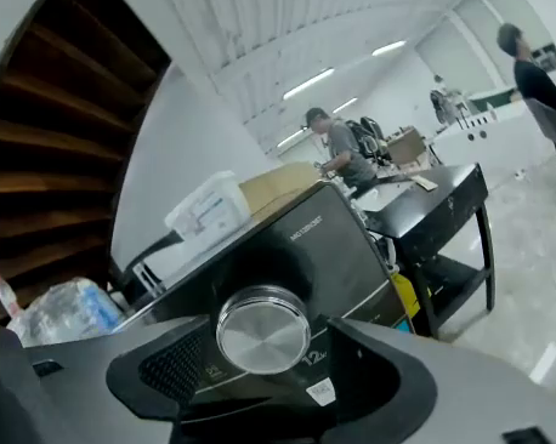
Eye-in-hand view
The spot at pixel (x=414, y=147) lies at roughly 338.8 centimetres from the camera.
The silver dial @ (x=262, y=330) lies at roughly 10.5 centimetres from the camera.
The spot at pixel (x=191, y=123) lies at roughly 146.0 centimetres from the camera.
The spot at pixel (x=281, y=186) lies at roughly 94.3 centimetres from the camera.
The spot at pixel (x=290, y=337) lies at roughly 10.7 centimetres from the camera.
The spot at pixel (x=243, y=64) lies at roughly 200.9 centimetres from the camera.
